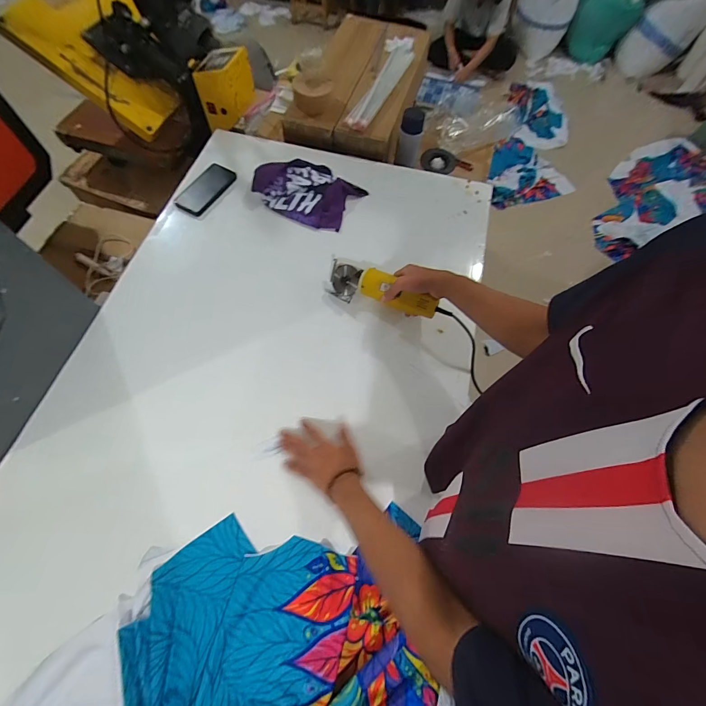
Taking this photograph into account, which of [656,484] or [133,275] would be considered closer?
[656,484]

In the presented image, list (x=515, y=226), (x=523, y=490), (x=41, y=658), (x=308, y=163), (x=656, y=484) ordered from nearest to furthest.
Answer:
1. (x=656, y=484)
2. (x=523, y=490)
3. (x=41, y=658)
4. (x=308, y=163)
5. (x=515, y=226)

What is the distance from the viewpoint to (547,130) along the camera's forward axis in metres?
1.997

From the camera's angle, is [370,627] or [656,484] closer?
[656,484]

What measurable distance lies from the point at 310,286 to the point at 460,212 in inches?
17.28

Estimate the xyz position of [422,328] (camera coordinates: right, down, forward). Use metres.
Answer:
(0.148, -0.051, 0.745)

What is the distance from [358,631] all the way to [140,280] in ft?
2.547

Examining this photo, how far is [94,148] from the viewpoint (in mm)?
1118

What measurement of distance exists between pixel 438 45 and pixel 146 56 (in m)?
1.691

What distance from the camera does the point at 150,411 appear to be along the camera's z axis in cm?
65.3

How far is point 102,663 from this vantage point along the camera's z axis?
50.6 cm

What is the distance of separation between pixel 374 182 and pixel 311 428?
2.108 feet

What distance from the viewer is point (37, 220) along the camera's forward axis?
1682 mm

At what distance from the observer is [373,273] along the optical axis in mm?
734

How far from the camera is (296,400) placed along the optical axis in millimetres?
691

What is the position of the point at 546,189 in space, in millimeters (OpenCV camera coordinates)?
(1067, -900, 1928)

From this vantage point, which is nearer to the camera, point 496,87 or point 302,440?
point 302,440

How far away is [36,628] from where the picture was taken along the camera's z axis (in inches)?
20.72

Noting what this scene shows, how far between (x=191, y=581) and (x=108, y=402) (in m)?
0.349

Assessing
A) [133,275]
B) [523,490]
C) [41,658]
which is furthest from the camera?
[133,275]

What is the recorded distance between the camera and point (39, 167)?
87.2cm

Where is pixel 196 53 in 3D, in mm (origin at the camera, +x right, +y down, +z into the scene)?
(-455, -867, 1014)

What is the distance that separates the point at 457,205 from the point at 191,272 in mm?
670
